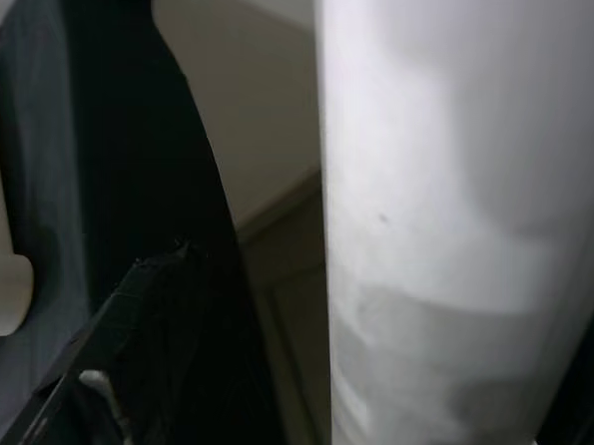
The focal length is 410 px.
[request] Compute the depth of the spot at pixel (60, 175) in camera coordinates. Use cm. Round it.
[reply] 27 centimetres.
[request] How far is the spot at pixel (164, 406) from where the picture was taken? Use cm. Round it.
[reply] 7 centimetres.
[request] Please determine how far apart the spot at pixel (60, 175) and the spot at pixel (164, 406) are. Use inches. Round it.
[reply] 10 inches.
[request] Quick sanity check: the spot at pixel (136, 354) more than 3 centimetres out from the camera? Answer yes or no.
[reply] Yes.
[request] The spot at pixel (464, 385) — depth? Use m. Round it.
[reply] 0.06 metres.
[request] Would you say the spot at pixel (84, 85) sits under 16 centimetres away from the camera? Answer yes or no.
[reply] No.
